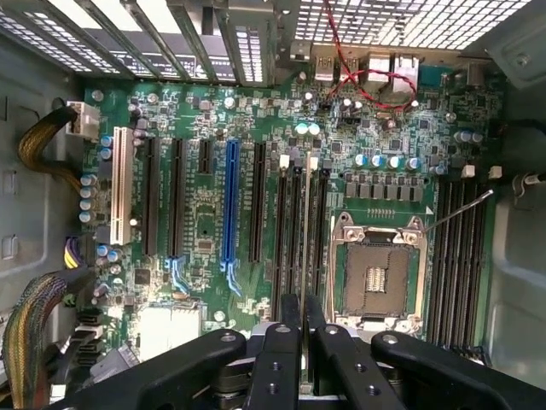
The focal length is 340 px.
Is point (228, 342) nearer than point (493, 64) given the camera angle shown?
Yes

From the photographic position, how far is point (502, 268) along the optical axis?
0.253 metres

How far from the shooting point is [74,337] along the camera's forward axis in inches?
9.46

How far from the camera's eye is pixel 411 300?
262 millimetres

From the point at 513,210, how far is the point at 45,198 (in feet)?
1.088

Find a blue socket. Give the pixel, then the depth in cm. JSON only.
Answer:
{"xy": [229, 202], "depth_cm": 24.6}

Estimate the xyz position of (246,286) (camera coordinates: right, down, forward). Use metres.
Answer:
(-0.019, 0.060, 0.259)

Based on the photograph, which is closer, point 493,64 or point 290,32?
point 290,32

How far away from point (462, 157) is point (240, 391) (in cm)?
24.1

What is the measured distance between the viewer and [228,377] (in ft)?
0.317

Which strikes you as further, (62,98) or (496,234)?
(496,234)

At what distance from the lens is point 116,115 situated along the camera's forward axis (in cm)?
24.9

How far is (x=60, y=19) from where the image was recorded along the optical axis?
6.38 inches

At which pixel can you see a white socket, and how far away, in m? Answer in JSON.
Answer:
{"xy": [121, 184], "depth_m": 0.237}

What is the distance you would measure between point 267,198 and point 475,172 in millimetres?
159

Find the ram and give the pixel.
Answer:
(304, 256)

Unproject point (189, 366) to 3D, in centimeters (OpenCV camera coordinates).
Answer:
(-2.2, 4.1, 8.7)

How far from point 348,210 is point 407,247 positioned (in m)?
0.053

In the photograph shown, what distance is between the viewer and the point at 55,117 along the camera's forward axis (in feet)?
0.621

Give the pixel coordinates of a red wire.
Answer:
(352, 76)

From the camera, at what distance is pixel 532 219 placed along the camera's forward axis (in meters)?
0.229

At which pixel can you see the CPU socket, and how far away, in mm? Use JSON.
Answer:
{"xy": [375, 273], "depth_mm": 259}
